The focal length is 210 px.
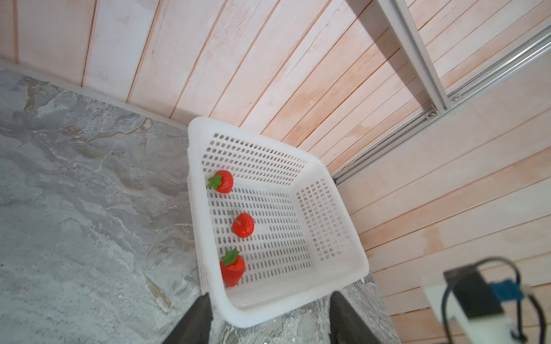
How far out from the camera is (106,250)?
24.5 cm

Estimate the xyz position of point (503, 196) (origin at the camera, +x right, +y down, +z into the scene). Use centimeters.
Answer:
(55.4, 5.7, 53.6)

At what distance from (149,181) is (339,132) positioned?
52.0cm

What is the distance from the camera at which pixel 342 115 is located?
0.599 metres

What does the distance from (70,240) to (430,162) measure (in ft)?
2.673

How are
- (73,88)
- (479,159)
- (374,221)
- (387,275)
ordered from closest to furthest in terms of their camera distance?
(73,88) → (479,159) → (387,275) → (374,221)

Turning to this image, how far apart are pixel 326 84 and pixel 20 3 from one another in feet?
1.607

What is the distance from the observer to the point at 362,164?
780mm

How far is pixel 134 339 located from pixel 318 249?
360 mm

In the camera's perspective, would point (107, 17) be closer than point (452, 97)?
Yes

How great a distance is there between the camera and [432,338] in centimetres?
57.0

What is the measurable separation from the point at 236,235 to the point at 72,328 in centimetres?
22.2

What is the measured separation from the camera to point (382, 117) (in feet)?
2.150

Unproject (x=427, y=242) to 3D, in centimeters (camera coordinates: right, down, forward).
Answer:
(43.5, 19.1, 62.2)

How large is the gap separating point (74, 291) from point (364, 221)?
0.755 m

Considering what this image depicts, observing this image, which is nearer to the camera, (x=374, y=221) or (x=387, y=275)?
(x=387, y=275)

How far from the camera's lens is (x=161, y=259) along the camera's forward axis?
10.96 inches

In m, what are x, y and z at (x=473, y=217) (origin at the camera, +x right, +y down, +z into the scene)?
(0.511, 0.112, 0.565)

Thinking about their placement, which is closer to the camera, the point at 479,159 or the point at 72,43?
the point at 72,43

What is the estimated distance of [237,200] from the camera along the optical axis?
0.417 m

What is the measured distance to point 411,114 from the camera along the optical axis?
0.676 m

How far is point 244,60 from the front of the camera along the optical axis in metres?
0.400

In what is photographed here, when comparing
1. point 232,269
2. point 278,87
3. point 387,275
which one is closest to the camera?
point 232,269
